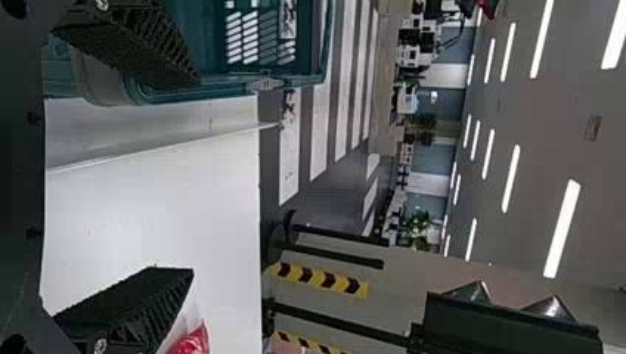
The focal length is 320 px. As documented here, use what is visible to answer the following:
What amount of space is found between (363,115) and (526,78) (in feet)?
9.899

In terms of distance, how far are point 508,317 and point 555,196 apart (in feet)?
10.585

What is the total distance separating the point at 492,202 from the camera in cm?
686.2

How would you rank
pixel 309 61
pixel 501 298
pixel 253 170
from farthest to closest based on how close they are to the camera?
pixel 501 298 → pixel 253 170 → pixel 309 61

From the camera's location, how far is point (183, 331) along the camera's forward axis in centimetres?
47.0

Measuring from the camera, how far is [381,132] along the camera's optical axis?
278.60 inches

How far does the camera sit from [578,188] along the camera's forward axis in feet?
11.064

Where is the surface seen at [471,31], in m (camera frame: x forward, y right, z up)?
(12.018, 5.997, 5.459)

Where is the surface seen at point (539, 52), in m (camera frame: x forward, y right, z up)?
(5.150, 3.678, 2.008)

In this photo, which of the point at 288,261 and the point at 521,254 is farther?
the point at 521,254

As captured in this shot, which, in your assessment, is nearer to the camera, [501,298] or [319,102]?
[501,298]

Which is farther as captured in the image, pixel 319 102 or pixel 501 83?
pixel 501 83

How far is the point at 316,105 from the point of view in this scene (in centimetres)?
320.9

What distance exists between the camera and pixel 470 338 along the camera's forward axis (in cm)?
149.5

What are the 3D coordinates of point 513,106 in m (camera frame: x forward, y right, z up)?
(6.311, 3.970, 1.367)

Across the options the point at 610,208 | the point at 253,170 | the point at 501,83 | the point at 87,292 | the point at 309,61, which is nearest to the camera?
the point at 87,292

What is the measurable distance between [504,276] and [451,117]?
1126.5cm

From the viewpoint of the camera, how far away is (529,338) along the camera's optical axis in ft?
4.690

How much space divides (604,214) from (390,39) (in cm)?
526.2

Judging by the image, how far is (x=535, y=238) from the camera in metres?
4.325

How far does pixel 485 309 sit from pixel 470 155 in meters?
10.066

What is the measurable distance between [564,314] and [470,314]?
0.455 metres

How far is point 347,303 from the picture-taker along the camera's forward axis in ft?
8.186
